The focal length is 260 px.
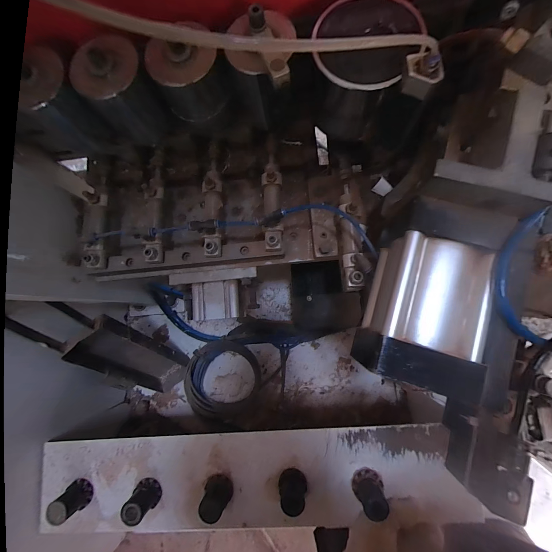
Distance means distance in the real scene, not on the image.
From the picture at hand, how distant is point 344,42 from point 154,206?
0.268 meters

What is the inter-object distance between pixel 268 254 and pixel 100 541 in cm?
58.4

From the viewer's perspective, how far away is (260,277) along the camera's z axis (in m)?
0.594

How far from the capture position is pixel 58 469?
36.9cm

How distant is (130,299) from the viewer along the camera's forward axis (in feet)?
1.578

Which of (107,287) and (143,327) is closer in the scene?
(107,287)

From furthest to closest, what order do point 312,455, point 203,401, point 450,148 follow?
1. point 203,401
2. point 312,455
3. point 450,148

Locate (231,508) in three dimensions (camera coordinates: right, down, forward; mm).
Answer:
(-60, 311, 345)

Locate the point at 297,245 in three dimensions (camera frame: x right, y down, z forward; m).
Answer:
(0.029, -0.041, 0.345)

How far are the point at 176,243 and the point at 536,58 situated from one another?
0.374m

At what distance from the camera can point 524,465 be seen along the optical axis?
0.166 meters

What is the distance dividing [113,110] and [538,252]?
1.308 feet

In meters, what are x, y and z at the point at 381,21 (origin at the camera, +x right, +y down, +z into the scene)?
(0.092, -0.221, 0.224)

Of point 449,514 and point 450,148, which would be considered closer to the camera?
point 450,148

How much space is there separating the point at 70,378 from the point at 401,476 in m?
0.497

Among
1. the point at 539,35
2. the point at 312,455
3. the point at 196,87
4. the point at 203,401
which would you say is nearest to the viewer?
the point at 539,35

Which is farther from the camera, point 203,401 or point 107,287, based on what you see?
point 203,401

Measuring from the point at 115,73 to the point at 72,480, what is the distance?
0.510m

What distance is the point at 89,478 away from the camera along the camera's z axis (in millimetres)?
361

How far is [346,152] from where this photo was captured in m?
0.309

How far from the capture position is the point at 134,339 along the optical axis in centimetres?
45.5

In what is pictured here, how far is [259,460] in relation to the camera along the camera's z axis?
35.2 centimetres

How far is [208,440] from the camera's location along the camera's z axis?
0.364m
